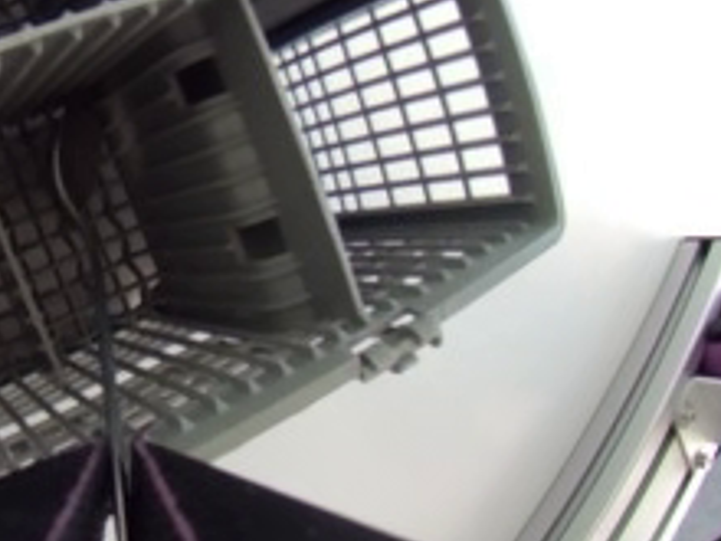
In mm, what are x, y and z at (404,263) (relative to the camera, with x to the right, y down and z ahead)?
(11, -1, 174)

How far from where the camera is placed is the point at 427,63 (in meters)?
0.18

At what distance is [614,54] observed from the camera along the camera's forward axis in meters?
0.39

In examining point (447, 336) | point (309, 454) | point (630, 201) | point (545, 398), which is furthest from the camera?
point (630, 201)

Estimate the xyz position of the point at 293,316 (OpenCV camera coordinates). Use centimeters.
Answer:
(-1.5, 1.0, 16.2)

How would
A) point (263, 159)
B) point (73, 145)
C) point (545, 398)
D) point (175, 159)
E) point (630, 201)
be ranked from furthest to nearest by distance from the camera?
point (630, 201) > point (545, 398) > point (73, 145) > point (175, 159) > point (263, 159)

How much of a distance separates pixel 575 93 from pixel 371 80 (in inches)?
8.01

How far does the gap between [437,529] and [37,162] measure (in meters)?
0.23

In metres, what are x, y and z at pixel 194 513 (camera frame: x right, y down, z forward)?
(-0.015, 0.023, 0.068)

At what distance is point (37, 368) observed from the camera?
20.8 cm

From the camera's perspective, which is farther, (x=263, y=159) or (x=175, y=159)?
(x=175, y=159)

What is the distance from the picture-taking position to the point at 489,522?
1.105 ft

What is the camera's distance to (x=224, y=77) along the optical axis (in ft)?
0.49

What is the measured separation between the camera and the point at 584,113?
1.225 ft

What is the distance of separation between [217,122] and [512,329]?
0.715 ft

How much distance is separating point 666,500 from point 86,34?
368 millimetres

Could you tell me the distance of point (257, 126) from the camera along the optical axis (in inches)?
5.84

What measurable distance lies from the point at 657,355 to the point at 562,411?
0.07m

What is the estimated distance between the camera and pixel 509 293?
337 mm

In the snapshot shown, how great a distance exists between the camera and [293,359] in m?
0.14

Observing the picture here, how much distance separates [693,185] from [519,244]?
1.112ft

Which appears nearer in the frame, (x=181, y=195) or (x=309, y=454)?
(x=181, y=195)
